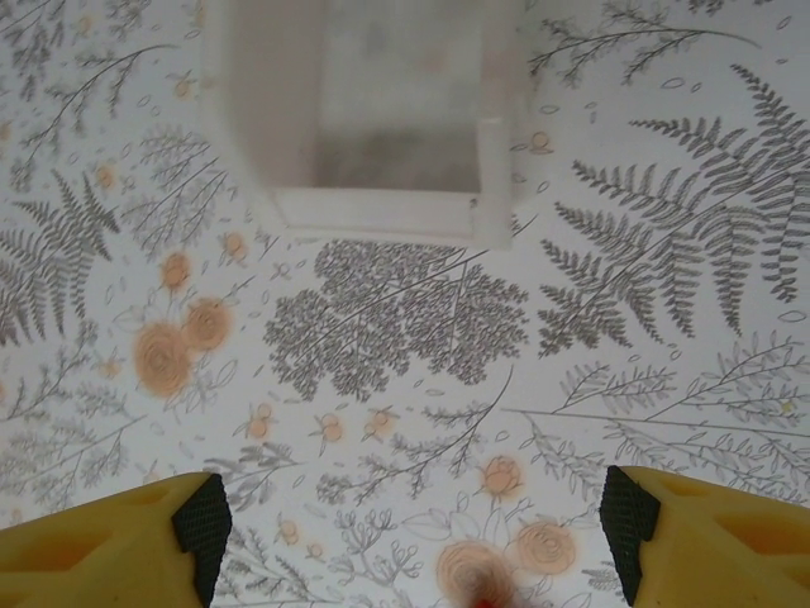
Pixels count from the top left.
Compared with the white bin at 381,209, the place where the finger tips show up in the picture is lower.
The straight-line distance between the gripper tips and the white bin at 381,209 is 140 mm.
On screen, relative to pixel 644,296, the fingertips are lower.
